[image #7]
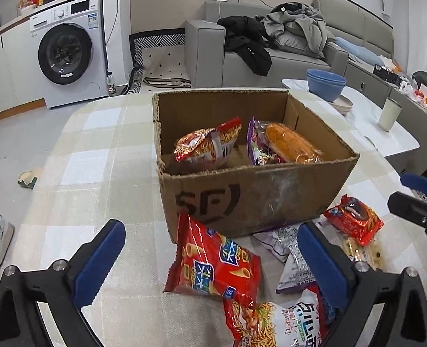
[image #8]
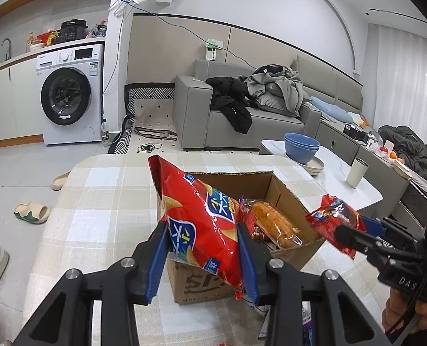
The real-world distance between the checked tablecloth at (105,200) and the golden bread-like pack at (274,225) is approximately forty centimetres.
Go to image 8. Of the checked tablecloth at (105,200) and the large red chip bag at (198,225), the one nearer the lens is the large red chip bag.
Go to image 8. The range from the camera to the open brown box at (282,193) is thirty-nine centimetres.
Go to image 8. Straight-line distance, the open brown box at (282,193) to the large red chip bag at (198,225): thirty-three centimetres.
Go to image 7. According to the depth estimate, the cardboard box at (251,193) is twenty-one centimetres from the camera.
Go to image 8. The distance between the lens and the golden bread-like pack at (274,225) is thirty-two centimetres.
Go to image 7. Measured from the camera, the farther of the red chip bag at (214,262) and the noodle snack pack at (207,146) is the noodle snack pack.
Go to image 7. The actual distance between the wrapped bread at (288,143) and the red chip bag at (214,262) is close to twenty centimetres.
